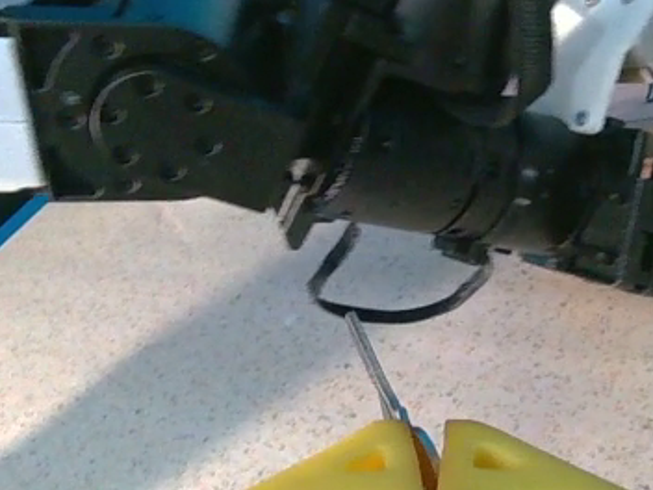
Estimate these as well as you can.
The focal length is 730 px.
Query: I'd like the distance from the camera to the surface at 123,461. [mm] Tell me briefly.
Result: It's about 487 mm away.
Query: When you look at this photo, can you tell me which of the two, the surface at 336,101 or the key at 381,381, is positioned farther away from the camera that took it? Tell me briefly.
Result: Looks like the key at 381,381.
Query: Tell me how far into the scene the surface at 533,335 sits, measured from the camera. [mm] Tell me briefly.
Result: 405 mm.
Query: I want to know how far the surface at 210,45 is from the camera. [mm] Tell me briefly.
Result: 201 mm or so.
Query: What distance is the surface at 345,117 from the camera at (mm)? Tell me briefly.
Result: The camera is 224 mm from the surface at 345,117.
